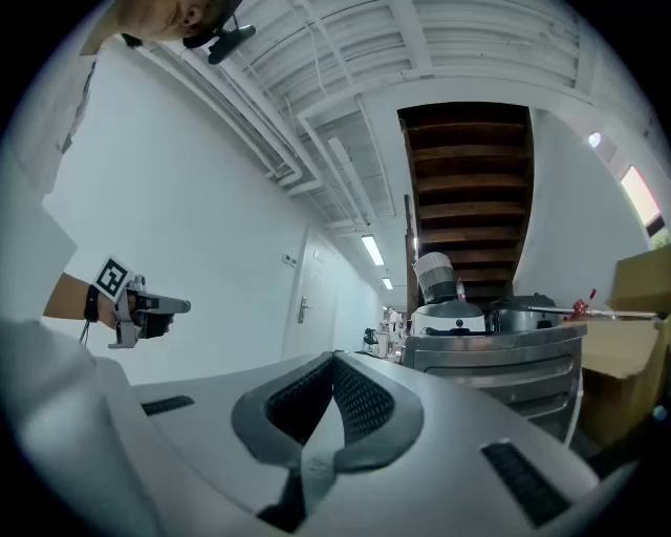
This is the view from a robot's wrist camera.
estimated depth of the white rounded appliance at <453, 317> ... 0.92 meters
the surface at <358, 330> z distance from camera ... 3.69 meters
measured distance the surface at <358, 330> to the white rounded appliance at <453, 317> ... 3.00 meters
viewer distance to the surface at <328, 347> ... 2.47 meters
